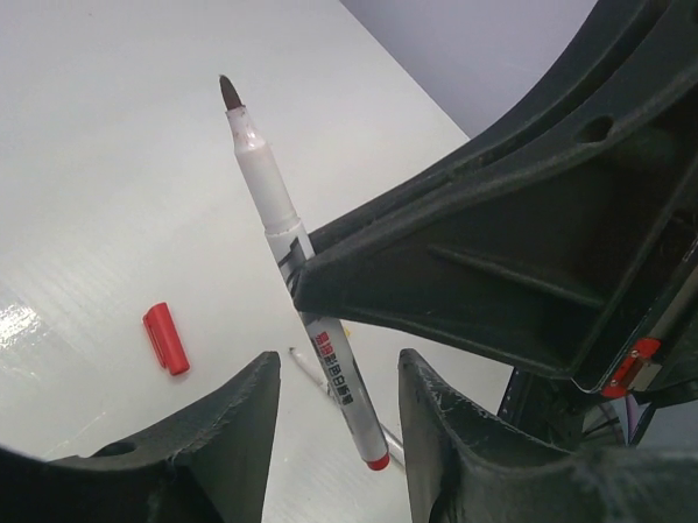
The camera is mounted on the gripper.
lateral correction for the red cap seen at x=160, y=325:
left
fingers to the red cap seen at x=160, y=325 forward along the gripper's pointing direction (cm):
7.2
